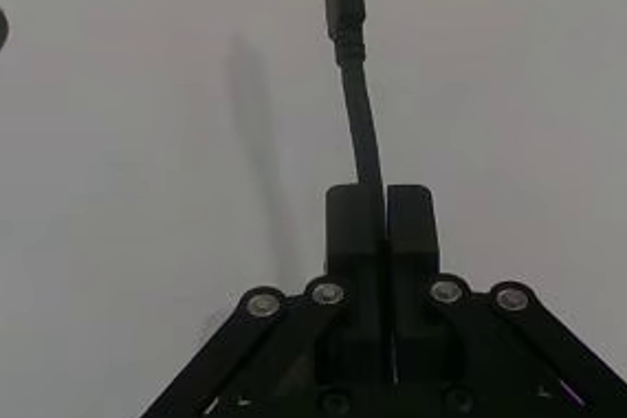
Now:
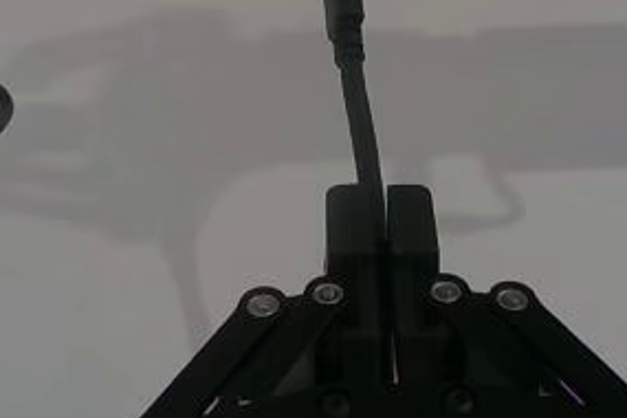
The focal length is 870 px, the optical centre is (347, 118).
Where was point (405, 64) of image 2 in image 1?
out of view
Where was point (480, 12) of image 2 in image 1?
out of view
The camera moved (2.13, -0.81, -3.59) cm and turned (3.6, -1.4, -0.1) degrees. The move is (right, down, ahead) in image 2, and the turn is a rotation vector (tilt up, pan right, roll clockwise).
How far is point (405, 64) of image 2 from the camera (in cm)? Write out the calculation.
Match in image 1: out of view, so can't triangulate
Depth ≈ 33.7 cm
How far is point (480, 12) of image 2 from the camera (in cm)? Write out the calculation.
Match in image 1: out of view, so can't triangulate
Depth ≈ 35.7 cm
